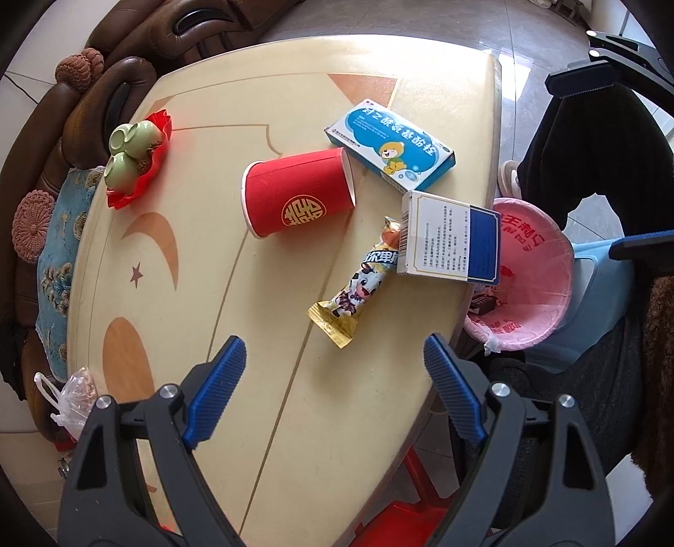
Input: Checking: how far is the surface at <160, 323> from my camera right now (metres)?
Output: 0.274 m.
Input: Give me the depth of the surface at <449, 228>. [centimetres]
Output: 17.3 cm.
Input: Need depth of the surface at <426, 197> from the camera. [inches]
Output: 6.8 in.
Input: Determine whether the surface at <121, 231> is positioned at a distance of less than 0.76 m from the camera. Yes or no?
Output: Yes.
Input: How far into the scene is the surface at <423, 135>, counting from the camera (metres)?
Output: 0.199 m.
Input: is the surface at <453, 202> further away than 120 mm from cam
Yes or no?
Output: Yes.
